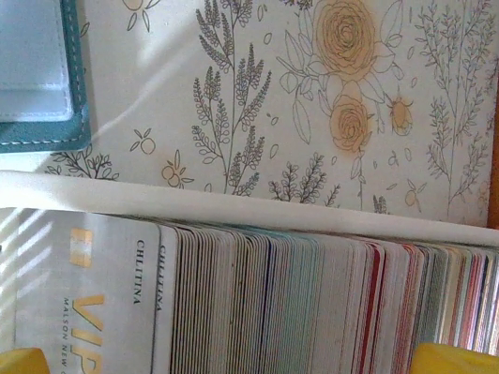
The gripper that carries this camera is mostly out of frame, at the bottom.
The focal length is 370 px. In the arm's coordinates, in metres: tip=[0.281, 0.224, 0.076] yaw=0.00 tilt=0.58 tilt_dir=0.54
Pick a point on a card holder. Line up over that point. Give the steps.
Card holder: at (5, 86)
Where the gripper would land: (217, 352)
Offset right in the image ~ -0.045 m
Offset up in the image ~ 0.075 m
Image right, in the arm's axes = (cos(yaw), sin(yaw)) = (cos(0.00), sin(0.00)) = (1.000, 0.000)
Image up, in the arm's axes = (-sin(yaw), cos(yaw)) = (0.000, 1.000)
Move = offset right * image right + offset up * image up = -0.045 * (1.000, 0.000) + 0.075 * (0.000, 1.000) = (-0.045, 0.075) m
Target = tip + move = (0.281, 0.224) + (-0.045, 0.075) = (0.236, 0.299) m
Distance to move = sqrt((-0.045)**2 + 0.075**2) = 0.087 m
Lined up before the move (within 0.02 m)? 0.087 >= 0.02, so no
